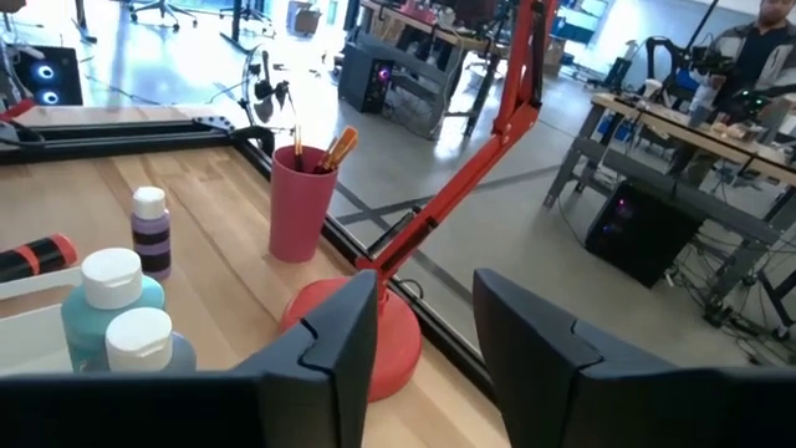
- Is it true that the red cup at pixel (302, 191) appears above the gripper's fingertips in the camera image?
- Yes
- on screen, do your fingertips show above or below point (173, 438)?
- Above
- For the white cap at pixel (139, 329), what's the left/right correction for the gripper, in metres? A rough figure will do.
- Left by 0.13 metres
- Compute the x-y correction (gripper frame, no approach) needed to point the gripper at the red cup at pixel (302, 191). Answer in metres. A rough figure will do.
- Left by 0.11 metres and down by 0.07 metres
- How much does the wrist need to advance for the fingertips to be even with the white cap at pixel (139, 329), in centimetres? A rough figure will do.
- 6 centimetres
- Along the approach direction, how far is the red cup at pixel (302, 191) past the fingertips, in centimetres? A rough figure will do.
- 33 centimetres
